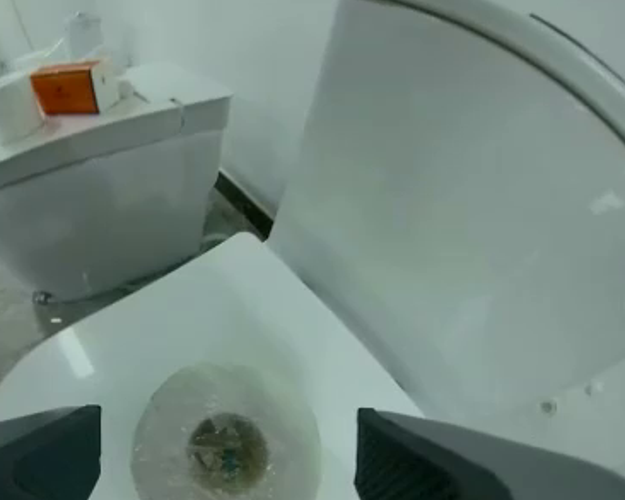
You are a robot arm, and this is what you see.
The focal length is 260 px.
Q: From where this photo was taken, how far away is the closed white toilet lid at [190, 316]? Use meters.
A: That's 0.231 meters.
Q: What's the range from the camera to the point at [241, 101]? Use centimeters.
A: About 81.7 centimeters.
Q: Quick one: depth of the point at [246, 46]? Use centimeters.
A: The camera is 70.3 centimeters from the point at [246, 46].
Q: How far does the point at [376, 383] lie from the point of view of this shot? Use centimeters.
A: That's 24.9 centimeters.
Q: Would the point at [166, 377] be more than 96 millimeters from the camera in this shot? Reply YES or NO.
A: YES
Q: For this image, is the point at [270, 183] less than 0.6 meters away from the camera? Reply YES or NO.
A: NO
